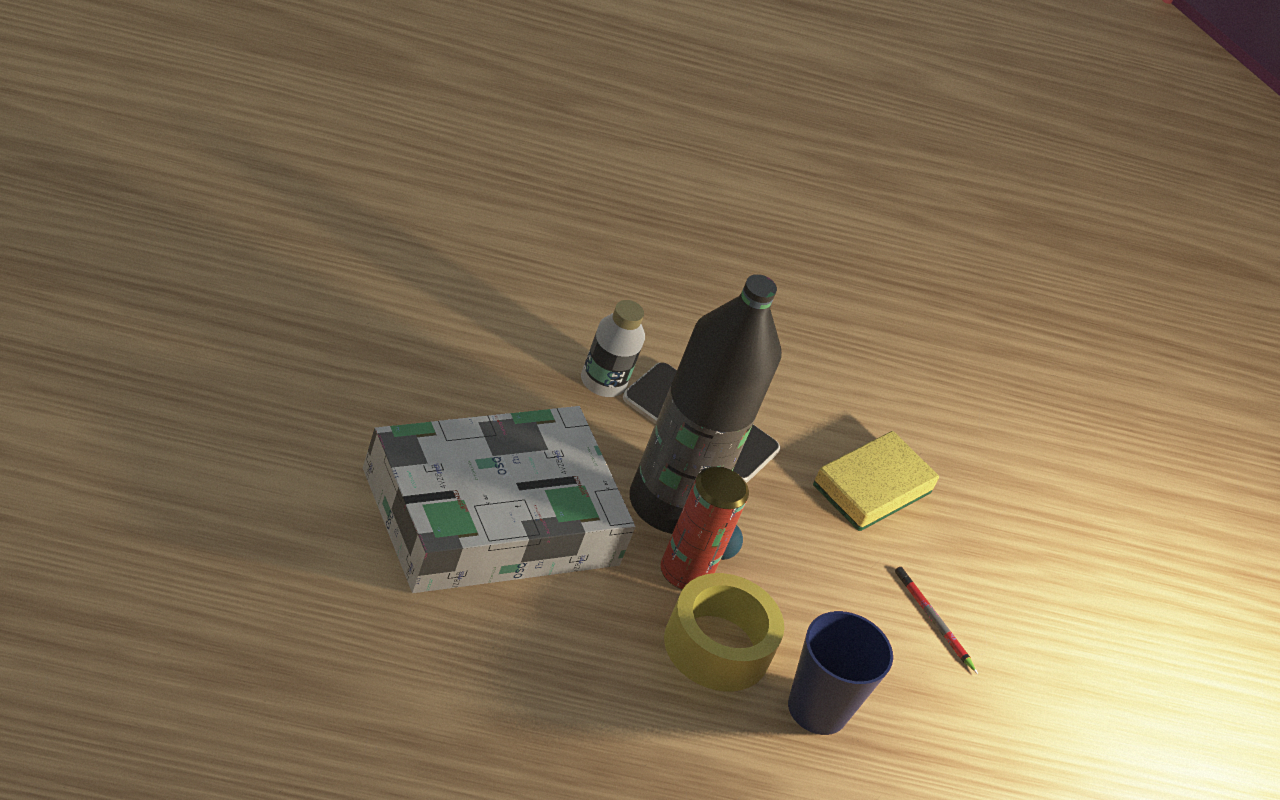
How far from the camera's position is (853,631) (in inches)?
106.99

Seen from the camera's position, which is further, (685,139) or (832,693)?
(685,139)

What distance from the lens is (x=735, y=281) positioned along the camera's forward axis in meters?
3.131

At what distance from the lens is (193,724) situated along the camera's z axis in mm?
2541

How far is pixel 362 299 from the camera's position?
295.9cm

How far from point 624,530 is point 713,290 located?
0.440m

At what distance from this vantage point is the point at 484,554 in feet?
8.871

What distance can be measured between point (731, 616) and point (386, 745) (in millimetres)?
392

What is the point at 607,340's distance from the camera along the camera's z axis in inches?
114.46

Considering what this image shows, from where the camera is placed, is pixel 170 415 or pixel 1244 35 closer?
pixel 170 415

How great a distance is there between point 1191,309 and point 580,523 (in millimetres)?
922

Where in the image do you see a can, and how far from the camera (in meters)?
[704, 525], 2.732 meters

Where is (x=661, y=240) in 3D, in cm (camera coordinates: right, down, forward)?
(2.4, -17.5, 314.5)

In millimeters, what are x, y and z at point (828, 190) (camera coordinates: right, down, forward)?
(216, -240, 3280)

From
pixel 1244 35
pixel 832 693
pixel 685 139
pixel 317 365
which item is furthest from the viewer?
pixel 1244 35

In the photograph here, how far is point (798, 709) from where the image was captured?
8.908 feet

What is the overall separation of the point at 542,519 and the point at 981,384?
2.038ft

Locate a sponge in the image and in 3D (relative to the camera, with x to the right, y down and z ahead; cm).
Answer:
[875,480], at (24.2, 8.3, 294.0)

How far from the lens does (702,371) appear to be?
270.3cm
